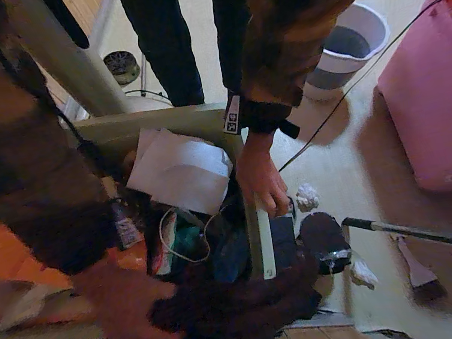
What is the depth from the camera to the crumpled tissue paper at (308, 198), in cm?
72.5
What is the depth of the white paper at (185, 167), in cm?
50.8
